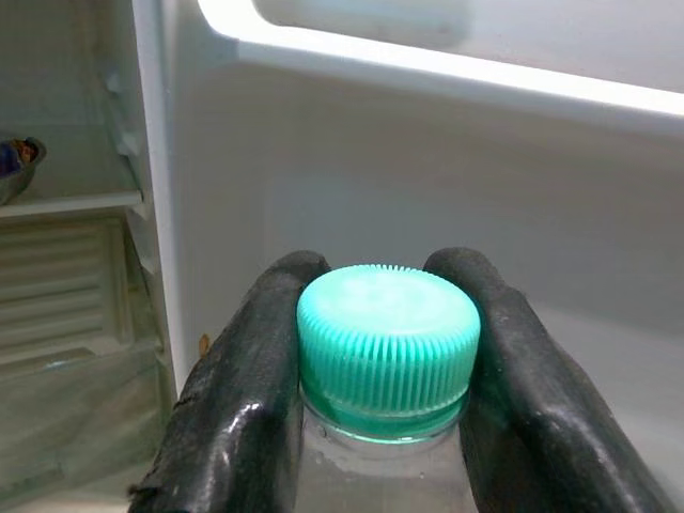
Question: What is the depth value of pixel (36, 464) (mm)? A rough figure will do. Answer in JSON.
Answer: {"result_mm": 522}

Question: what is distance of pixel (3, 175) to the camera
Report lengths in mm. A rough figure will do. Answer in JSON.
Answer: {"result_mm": 344}

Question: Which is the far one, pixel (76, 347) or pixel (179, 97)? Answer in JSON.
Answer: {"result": "pixel (76, 347)"}

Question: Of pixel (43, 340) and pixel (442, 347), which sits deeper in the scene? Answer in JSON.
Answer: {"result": "pixel (43, 340)"}

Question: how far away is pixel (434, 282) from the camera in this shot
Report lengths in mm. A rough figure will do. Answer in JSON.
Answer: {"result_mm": 76}

